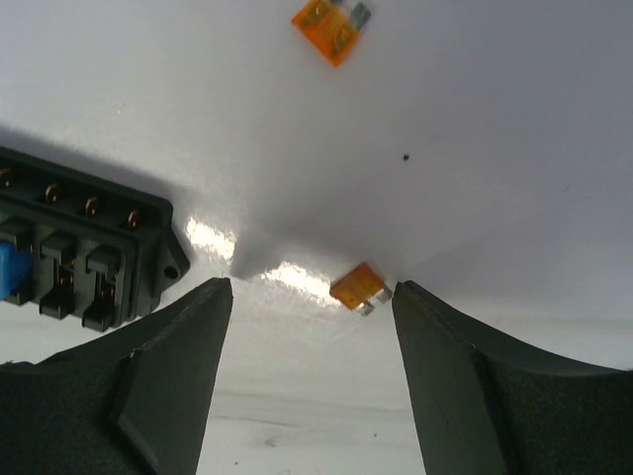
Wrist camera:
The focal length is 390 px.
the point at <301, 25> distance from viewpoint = 11.6 cm
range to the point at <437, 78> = 12.0 cm
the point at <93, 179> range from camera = 14.3 cm
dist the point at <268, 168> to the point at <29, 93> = 8.8 cm
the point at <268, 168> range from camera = 13.8 cm
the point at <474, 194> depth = 13.4 cm
